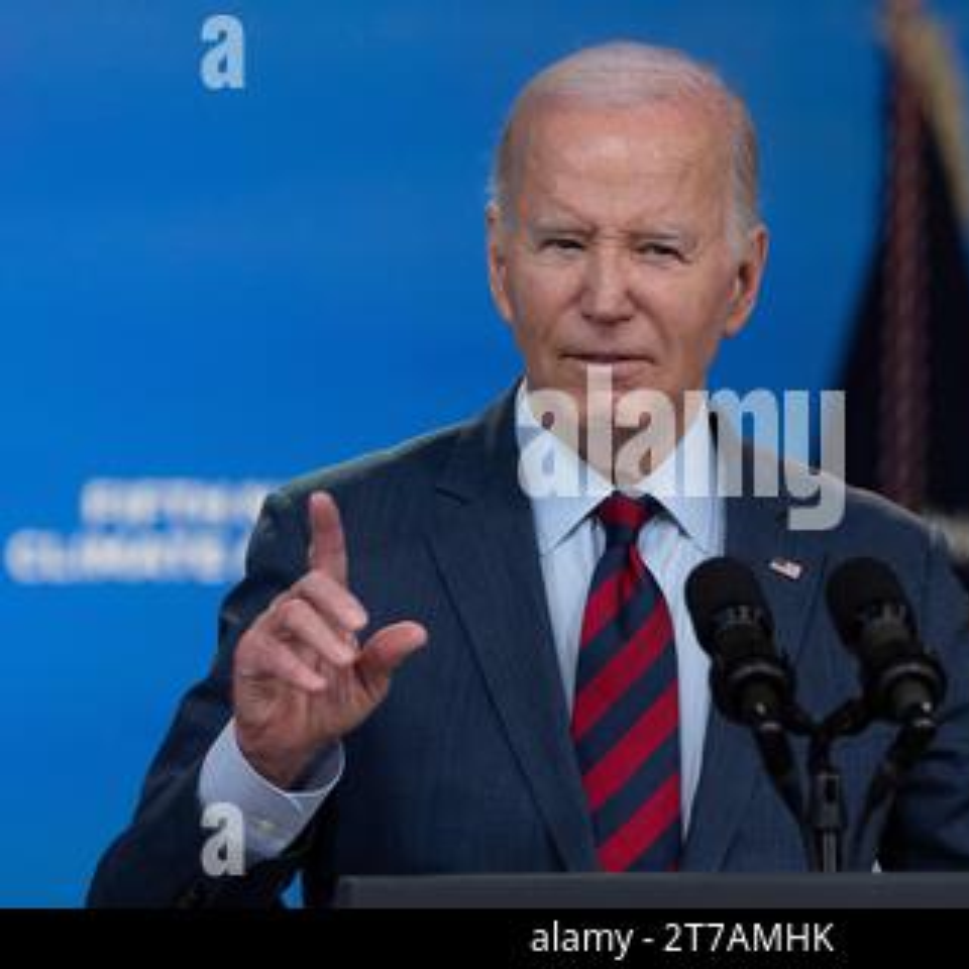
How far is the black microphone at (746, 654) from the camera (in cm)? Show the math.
Edges: (716, 558), (768, 732)
Actual size across the line of sight ~ 14.9 cm
Apparent size = sqrt((768 - 716)**2 + (732 - 558)**2) = 182 px
Focal length ~ 5760 px
Distance from the camera = focal length * actual size / apparent size = 5760 * 14.9 / 182 = 471.6 cm
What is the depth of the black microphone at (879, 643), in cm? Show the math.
Edges: (854, 558), (919, 729)
Actual size across the line of sight ~ 14.9 cm
Apparent size = sqrt((919 - 854)**2 + (729 - 558)**2) = 183 px
Distance from the camera = focal length * actual size / apparent size = 5760 * 14.9 / 183 = 469.0 cm
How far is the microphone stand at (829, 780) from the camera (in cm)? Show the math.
Edges: (843, 704), (817, 871)
Actual size across the line of sight ~ 13.8 cm
Apparent size = sqrt((843 - 817)**2 + (871 - 704)**2) = 169 px
Distance from the camera = focal length * actual size / apparent size = 5760 * 13.8 / 169 = 470.3 cm
